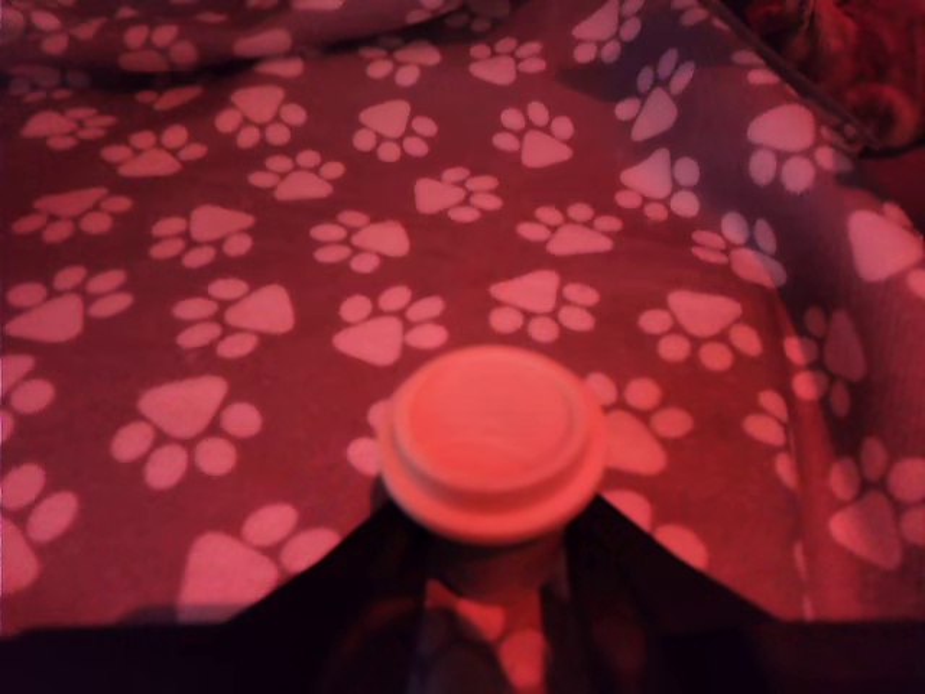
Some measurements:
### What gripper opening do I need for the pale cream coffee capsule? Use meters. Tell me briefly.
0.035 m wide.

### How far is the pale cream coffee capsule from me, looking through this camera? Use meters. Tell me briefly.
Estimated at 0.099 m.

